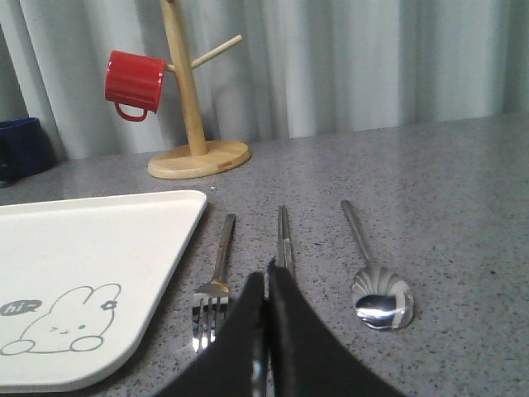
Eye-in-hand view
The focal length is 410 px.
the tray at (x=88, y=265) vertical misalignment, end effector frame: 4.5 inches down
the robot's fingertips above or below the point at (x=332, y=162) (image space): below
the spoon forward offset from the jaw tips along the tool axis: 4.5 inches
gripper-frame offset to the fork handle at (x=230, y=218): 1.4 inches left / 3.8 inches down / 10.5 inches forward
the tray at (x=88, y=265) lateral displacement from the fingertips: 6.0 inches left
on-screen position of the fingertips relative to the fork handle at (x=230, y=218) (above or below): below
